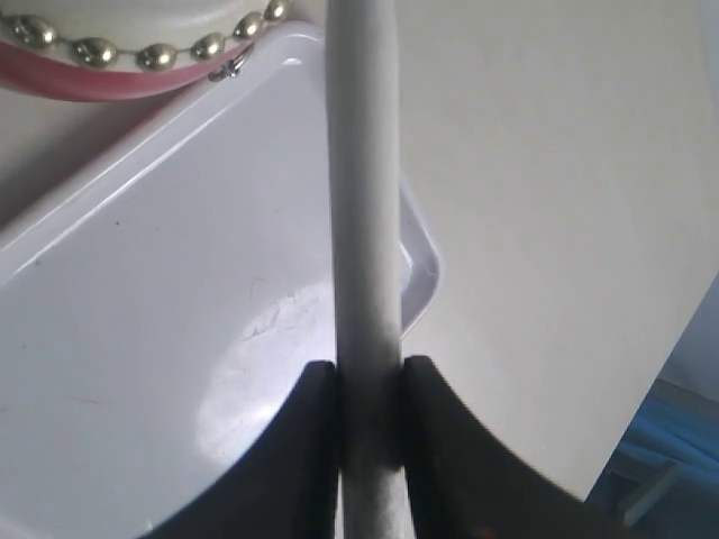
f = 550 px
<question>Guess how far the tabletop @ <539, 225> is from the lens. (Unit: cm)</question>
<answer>The depth is 42.9 centimetres.</answer>
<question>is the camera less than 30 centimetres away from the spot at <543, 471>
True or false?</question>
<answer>false</answer>
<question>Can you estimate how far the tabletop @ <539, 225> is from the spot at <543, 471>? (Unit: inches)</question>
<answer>Close to 9.7 inches.</answer>
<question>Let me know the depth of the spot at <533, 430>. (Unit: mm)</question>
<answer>The camera is 492 millimetres from the spot at <533, 430>.</answer>
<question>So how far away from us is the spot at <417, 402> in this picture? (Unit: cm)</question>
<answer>About 9.5 centimetres from the camera.</answer>
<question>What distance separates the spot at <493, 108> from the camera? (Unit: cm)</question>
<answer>Around 36.7 centimetres.</answer>
